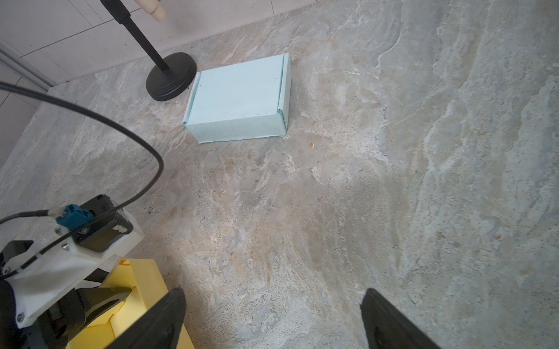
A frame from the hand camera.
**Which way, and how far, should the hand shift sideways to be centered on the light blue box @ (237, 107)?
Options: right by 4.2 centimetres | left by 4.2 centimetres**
left by 4.2 centimetres

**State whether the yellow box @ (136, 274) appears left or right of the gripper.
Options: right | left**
left

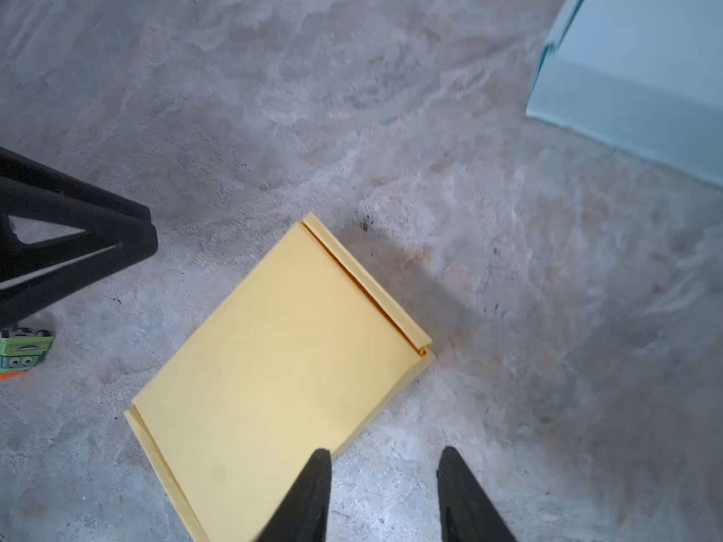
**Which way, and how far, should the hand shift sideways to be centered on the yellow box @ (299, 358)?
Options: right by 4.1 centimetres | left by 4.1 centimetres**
left by 4.1 centimetres

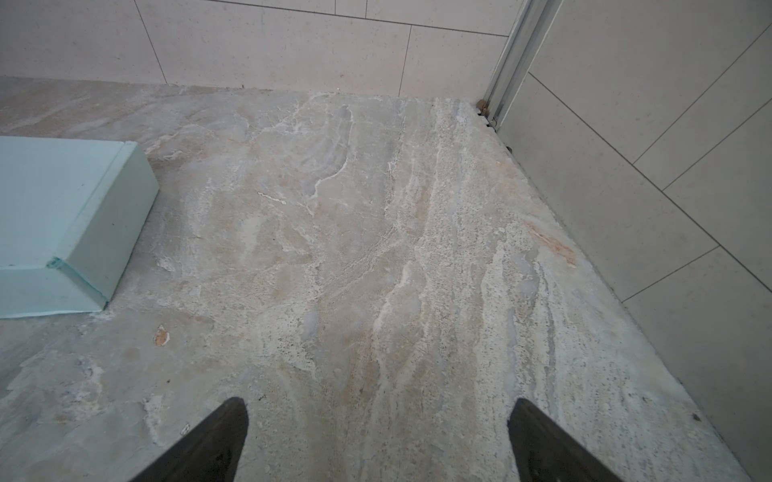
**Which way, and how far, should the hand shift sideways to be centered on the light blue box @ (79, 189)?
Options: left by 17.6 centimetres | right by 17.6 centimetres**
left by 17.6 centimetres

